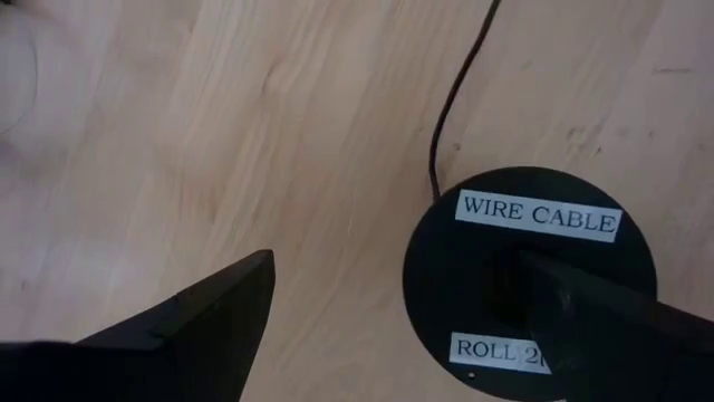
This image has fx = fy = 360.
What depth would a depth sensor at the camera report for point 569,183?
~10.1 cm
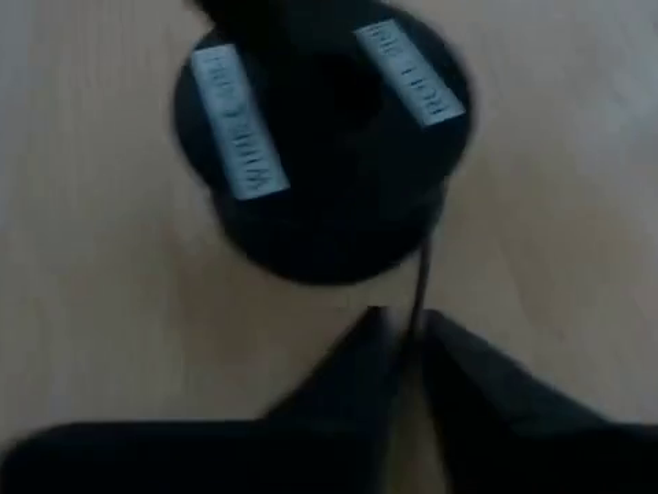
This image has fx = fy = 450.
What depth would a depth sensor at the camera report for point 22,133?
~13.3 cm
